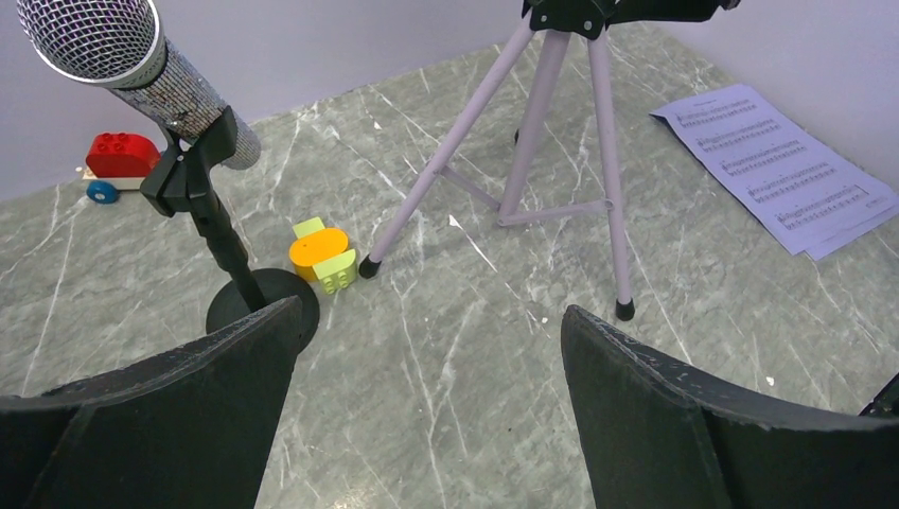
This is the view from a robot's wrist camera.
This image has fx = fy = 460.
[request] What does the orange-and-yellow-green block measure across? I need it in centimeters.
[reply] 7.4
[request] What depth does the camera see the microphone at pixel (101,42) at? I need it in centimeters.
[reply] 19.2
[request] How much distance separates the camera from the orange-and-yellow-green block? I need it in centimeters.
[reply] 48.2
